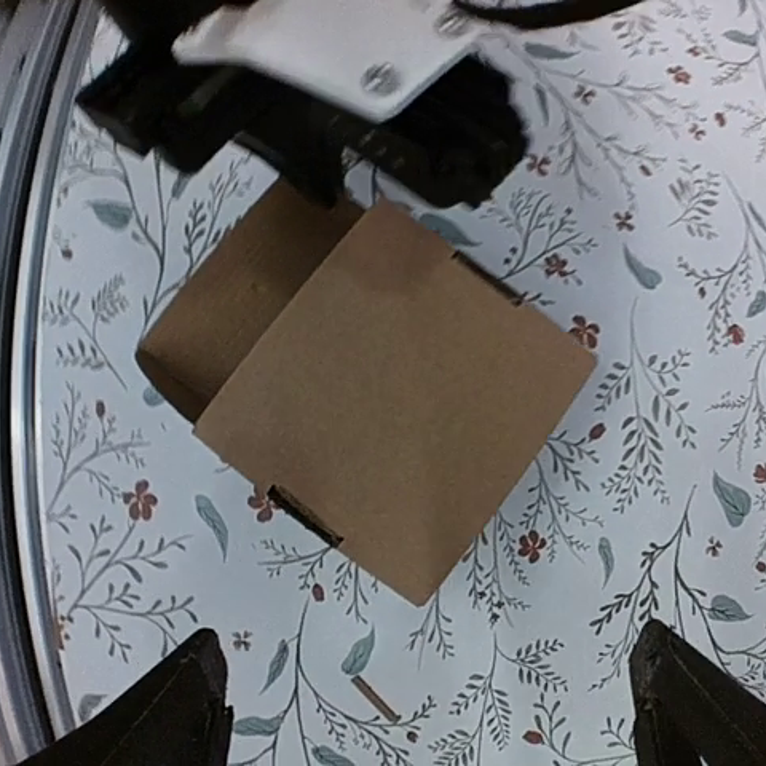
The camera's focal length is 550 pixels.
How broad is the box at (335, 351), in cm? About 10.6 cm.
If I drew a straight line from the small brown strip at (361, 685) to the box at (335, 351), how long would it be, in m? roughly 0.158 m
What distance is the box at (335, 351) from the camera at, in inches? Looks like 7.2 in.
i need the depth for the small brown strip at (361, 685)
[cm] About 22.7 cm.
